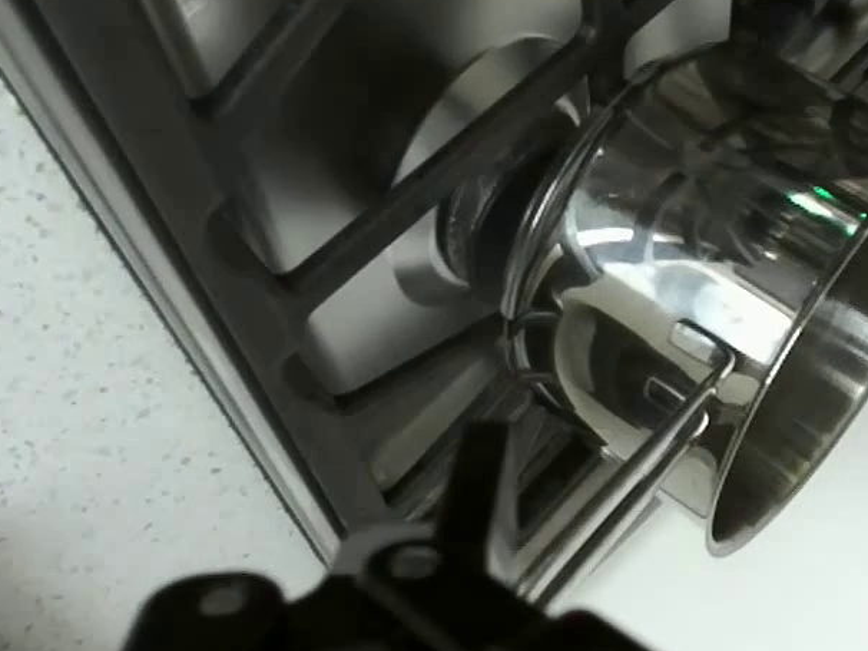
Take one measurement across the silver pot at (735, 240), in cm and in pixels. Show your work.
Actual span ≈ 15.1 cm
Opposite edges: (612, 455), (824, 83)
Apparent span = √((824 - 612)² + (455 - 83)²) = 428 px
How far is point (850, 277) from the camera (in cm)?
42.7
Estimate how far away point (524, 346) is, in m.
0.376
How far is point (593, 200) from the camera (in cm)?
35.3
